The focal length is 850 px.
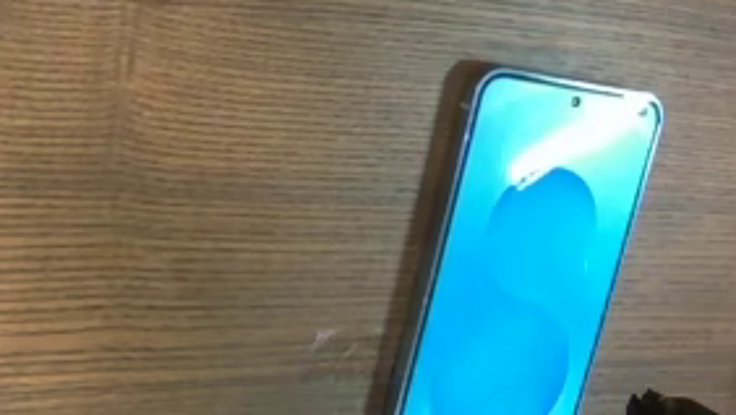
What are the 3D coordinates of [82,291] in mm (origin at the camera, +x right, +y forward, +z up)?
(-74, 215, -22)

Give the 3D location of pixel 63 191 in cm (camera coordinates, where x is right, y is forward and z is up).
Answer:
(-7.6, 20.5, 0.4)

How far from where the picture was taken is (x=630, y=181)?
0.279 metres

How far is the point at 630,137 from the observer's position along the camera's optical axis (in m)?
0.273

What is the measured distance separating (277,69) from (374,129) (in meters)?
0.035

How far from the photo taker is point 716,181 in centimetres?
31.0

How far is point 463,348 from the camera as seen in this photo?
0.270 m

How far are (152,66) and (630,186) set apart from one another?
15.6 centimetres

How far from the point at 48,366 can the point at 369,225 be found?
9.7 cm

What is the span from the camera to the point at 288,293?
0.244 meters

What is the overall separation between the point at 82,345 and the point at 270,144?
73mm

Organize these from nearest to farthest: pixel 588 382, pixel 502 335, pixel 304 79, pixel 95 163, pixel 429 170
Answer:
pixel 95 163, pixel 304 79, pixel 429 170, pixel 502 335, pixel 588 382

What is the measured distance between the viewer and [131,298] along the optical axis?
222 mm

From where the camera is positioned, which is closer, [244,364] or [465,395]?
[244,364]

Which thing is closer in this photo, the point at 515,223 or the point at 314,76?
the point at 314,76

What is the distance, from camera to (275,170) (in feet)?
0.755

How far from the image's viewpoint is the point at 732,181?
1.030ft

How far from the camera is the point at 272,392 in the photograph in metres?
0.251

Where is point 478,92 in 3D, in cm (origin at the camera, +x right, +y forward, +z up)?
(3.1, 24.6, 3.3)

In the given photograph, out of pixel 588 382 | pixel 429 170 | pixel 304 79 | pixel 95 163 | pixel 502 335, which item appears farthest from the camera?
pixel 588 382

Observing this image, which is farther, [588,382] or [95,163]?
[588,382]

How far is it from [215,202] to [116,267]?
31 mm
